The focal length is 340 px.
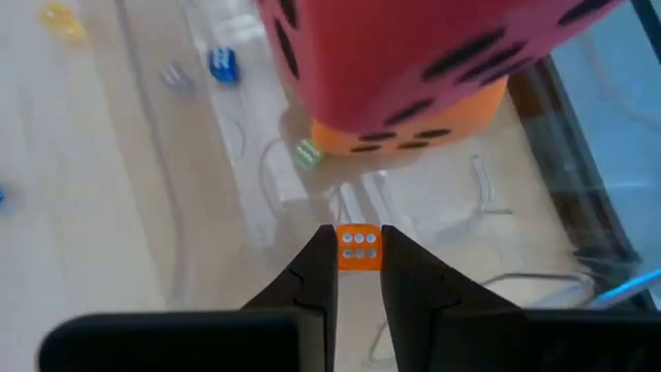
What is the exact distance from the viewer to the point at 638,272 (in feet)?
0.681

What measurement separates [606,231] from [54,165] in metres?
0.336

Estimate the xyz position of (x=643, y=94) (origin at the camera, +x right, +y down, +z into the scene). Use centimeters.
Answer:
(20.6, -5.9, 21.7)

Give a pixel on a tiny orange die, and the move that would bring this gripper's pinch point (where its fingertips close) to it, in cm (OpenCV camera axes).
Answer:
[358, 248], offset (-0.2, 0.0, -1.1)

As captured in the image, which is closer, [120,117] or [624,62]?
[120,117]

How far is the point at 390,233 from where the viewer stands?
3.90 inches

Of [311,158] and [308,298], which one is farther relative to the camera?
[311,158]

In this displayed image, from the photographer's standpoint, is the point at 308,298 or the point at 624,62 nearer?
the point at 308,298

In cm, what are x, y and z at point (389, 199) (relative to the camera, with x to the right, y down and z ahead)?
(3.6, 0.9, 20.3)

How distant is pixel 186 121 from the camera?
0.198 m

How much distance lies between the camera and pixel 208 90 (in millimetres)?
201

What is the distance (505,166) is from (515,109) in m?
0.039

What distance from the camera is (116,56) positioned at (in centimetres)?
19.9

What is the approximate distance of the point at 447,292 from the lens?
0.064 meters

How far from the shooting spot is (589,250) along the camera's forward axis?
0.685 feet

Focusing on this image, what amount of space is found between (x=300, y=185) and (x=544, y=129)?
0.523ft

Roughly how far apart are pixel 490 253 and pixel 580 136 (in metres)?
0.094

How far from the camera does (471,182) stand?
0.683 feet
